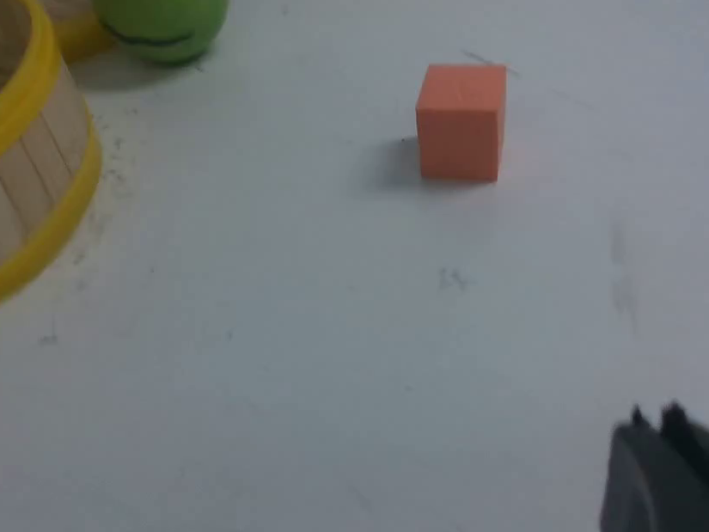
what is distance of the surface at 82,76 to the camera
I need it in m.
0.459 metres
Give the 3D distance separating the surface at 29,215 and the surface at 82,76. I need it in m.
0.160 metres
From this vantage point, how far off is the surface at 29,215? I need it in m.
0.328 metres
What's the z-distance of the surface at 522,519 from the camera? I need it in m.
0.222 metres
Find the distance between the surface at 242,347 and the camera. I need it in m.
0.285 metres
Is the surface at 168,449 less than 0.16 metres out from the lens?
no
